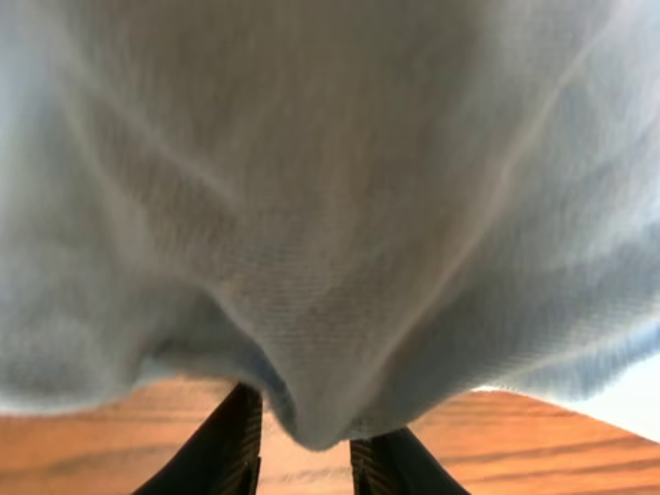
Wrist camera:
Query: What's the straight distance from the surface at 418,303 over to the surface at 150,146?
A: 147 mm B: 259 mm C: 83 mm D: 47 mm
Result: D
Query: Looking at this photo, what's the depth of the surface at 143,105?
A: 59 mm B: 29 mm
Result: A
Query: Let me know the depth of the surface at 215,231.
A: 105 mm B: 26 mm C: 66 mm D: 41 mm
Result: C
